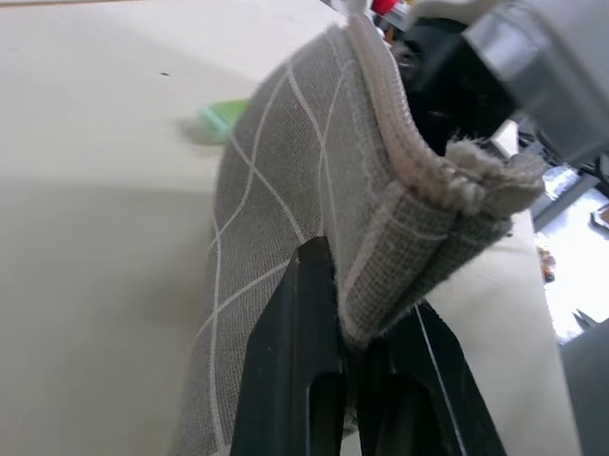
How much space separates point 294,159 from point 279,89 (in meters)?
0.027

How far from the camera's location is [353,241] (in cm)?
6.2

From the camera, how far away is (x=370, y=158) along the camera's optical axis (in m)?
0.062

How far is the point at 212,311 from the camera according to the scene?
0.401 feet

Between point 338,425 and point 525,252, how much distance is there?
31.2 cm

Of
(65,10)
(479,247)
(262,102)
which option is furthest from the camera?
(65,10)

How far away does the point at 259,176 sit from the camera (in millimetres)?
130

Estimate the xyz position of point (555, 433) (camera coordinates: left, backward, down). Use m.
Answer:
(-0.128, -0.204, 0.105)

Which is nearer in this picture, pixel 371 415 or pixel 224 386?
pixel 371 415

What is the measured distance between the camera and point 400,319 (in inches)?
2.54

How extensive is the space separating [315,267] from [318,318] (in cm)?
1.2

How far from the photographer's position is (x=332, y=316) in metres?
0.064

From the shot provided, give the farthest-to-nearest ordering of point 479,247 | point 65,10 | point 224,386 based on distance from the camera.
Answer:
point 65,10
point 224,386
point 479,247

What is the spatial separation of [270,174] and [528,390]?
189 mm

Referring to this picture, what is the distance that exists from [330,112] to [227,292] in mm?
60

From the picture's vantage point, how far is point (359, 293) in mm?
60

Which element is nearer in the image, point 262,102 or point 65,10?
point 262,102

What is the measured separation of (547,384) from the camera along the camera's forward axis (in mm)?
225

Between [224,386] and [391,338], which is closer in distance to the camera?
[391,338]

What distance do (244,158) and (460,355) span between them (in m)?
0.099

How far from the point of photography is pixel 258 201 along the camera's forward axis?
128 mm

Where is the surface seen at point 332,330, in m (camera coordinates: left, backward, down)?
(-0.004, -0.061, 0.016)

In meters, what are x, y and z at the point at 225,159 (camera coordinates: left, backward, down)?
(0.031, -0.157, -0.027)
